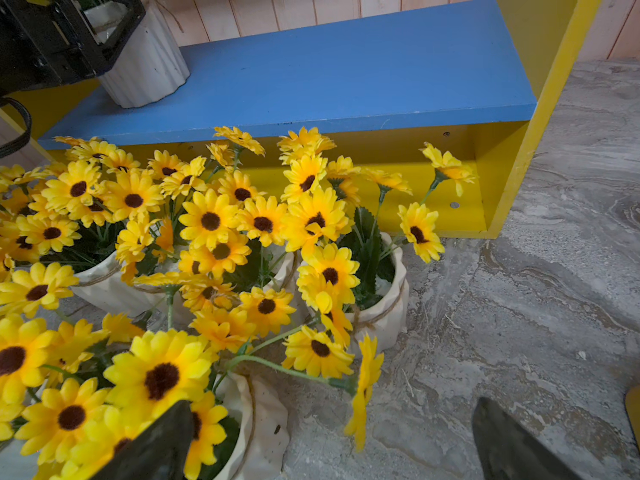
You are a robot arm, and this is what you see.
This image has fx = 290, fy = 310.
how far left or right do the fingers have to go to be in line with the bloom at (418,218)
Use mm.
Around 53 millimetres to the right.

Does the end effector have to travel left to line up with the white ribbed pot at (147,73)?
yep

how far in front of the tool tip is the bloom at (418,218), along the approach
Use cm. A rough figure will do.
About 12 centimetres.

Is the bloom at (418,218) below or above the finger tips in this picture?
The bloom at (418,218) appears above the finger tips in the picture.

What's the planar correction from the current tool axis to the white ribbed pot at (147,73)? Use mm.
Move 203 millimetres to the left and 111 millimetres up.

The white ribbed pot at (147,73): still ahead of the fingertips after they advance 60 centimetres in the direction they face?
nope

